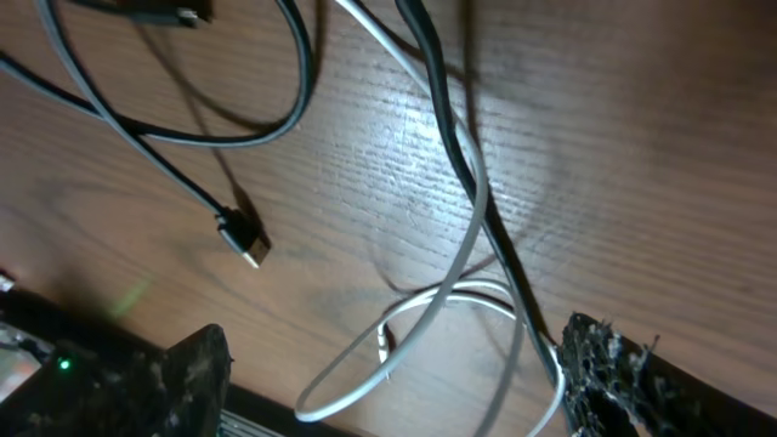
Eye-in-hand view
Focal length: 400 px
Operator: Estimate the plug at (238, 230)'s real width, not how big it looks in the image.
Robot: 17 mm.
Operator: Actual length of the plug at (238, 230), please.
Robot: 32 mm.
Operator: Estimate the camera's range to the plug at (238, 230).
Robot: 195 mm.
